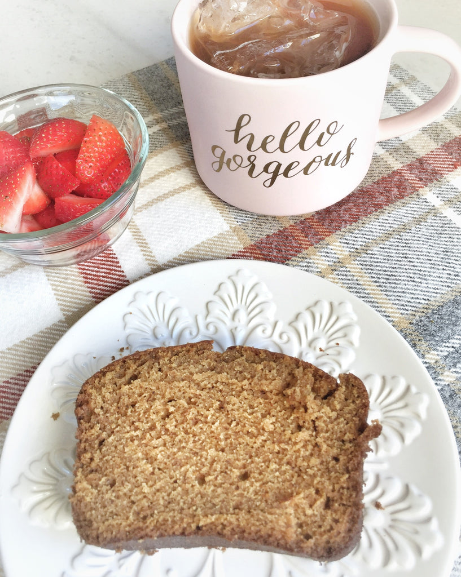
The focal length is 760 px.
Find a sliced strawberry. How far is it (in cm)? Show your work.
Location: (98, 149)
Endpoints: (83, 182), (110, 121)
Size in pixels = sqrt((110 - 83)^2 + (182 - 121)^2) = 67 px
Actual size ≈ 2.8 cm
Distance = focal length * actual size / size in pixels = 760 * 2.8 / 67 = 31.8 cm
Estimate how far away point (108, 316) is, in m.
0.308
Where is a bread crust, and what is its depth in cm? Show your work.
Location: (220, 454)
Endpoints: (77, 447), (364, 456)
Size in pixels = sqrt((364 - 77)^2 + (456 - 447)^2) = 287 px
Actual size ≈ 10.2 cm
Distance = focal length * actual size / size in pixels = 760 * 10.2 / 287 = 27.0 cm
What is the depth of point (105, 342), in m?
0.303
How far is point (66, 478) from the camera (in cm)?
27.6
